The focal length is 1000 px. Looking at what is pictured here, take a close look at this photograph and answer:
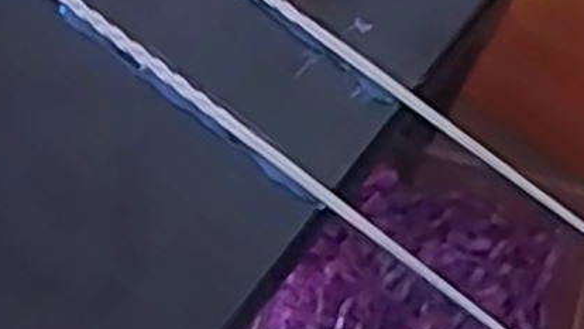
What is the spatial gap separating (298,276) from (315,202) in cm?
68.8

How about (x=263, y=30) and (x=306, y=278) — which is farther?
(x=306, y=278)

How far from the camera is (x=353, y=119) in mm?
365

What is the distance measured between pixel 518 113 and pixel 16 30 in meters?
0.687

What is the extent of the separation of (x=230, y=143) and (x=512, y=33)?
0.588 metres

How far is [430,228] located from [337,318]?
137mm

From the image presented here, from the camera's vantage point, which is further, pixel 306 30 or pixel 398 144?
pixel 398 144

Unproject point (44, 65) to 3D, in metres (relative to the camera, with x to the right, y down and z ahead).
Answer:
(-0.093, -0.037, 0.370)

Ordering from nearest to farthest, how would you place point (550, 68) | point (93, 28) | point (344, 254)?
point (93, 28), point (550, 68), point (344, 254)

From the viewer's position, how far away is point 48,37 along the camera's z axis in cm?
37.2

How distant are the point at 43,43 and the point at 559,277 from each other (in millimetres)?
796

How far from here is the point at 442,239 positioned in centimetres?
102.5

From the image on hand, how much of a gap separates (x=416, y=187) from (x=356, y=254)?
110 mm

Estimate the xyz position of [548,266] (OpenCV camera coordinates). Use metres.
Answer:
(0.271, 0.107, 1.061)

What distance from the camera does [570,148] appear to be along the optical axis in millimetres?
986

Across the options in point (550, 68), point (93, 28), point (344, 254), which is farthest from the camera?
point (344, 254)

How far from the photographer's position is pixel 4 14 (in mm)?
379

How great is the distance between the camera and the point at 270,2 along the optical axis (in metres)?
0.374

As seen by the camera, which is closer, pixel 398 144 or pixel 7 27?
pixel 7 27

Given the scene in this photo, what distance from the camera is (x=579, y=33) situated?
87.1cm

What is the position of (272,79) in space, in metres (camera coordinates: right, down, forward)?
(-0.007, -0.031, 0.367)

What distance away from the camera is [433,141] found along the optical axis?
1059 millimetres

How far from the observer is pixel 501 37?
90.6 cm
